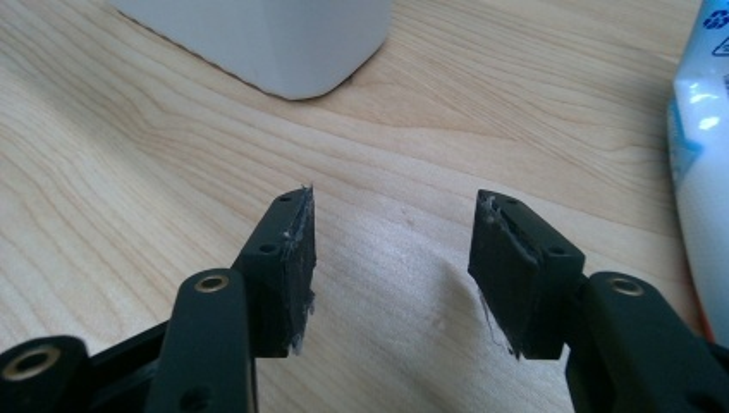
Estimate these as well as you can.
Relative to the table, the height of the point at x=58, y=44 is 0.0cm.
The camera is 11.1cm above the table.
